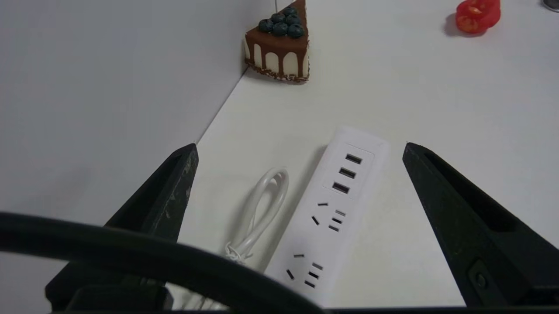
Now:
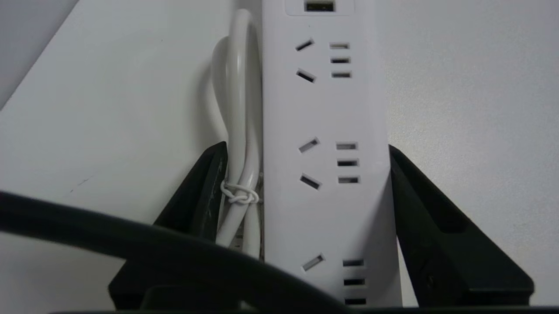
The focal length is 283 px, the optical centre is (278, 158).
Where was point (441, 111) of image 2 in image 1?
[393, 226]
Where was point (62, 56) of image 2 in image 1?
hidden
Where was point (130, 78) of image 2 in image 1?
[211, 212]
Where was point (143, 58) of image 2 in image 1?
[218, 199]
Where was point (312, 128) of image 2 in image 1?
[311, 243]
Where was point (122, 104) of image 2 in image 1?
[206, 227]
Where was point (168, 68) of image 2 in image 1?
[232, 205]
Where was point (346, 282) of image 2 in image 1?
out of view
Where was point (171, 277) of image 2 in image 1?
on the gripper
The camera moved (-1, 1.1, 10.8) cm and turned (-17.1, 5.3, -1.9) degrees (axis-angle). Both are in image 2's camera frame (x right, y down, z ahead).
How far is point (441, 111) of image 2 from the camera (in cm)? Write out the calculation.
In image 1: (393, 226)
Lens distortion: small
With the camera's turn undone = (393, 226) rotated by (17.1, -5.3, 1.9) degrees = (360, 143)
Shift in x = 360 - 441 = -81 px
Pixels from centre = 360 - 278 = 82 px
Depth = (focal length * move right - pixels from centre * move ahead) / shift = (283 * (-1) - 82 * 10.8) / (-81) = (-283 - 885.6) / (-81) = -1168.6 / (-81) = 14.4 cm
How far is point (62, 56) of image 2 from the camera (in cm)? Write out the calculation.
In image 1: hidden, so can't triangulate
Estimated depth: about 14.4 cm
